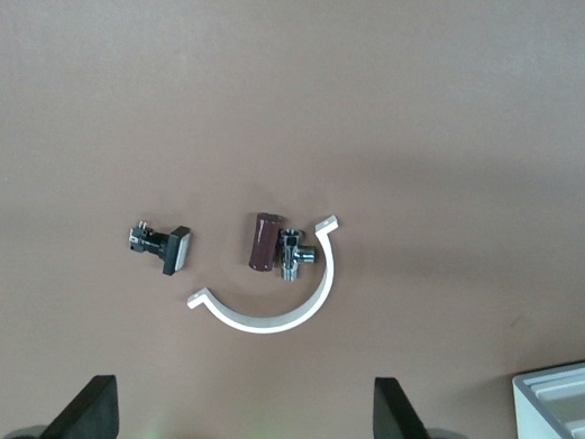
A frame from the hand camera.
Need depth of the point at column 566, row 117 from the camera.
47.7 cm
Camera distance of the point at column 529, row 197?
50.1 cm
what depth is the point at column 0, row 272 at
50.5 cm
how far away is the point at column 546, row 433 from the camera in this shot
49.2 cm
